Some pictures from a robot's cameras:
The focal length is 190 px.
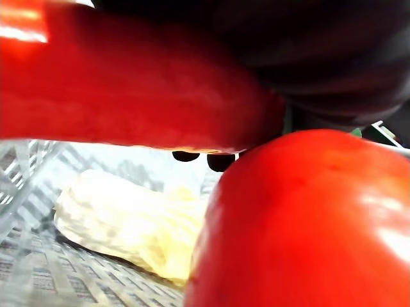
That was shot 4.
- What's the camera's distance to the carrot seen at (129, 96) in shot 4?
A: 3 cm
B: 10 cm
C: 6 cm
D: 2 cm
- C
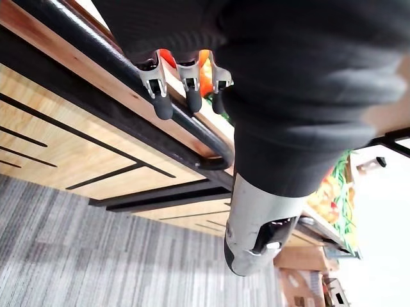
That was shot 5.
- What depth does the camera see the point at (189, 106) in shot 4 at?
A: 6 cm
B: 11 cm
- A
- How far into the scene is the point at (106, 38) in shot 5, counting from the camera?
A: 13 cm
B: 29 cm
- A
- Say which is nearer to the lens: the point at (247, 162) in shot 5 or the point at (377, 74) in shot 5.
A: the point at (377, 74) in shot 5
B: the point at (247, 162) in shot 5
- A
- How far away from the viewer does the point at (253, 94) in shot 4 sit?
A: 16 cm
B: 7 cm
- B
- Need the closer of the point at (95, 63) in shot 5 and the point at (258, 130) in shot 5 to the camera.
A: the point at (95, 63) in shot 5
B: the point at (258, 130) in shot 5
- B
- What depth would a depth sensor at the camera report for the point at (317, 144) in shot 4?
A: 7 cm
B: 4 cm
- A
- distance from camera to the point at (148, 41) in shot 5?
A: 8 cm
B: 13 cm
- A
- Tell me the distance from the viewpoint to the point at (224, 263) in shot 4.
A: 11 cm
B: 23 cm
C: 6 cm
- C
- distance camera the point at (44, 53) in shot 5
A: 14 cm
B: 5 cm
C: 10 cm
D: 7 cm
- A
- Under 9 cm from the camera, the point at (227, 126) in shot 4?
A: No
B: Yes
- B
